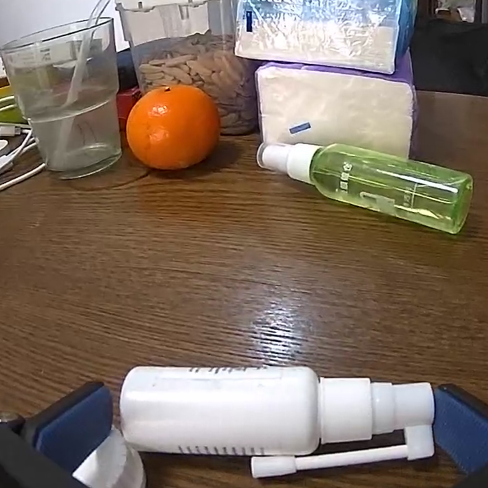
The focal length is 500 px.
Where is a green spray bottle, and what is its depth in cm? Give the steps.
Pixel: (381, 187)
Edge pixels: (356, 205), (372, 151)
Apparent size = √((372 - 356)² + (205 - 151)²) = 56 px
Actual size ≈ 3.0 cm
Distance from the camera = focal length × actual size / apparent size = 500 × 3.0 / 56 = 26.8 cm
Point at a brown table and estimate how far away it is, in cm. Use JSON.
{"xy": [208, 281], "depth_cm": 23.2}
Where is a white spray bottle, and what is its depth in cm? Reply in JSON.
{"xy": [235, 411], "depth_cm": 13.2}
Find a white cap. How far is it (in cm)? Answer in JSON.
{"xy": [113, 477], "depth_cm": 12.5}
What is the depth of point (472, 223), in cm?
25.5
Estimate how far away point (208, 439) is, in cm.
13.3
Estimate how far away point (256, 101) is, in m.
0.361
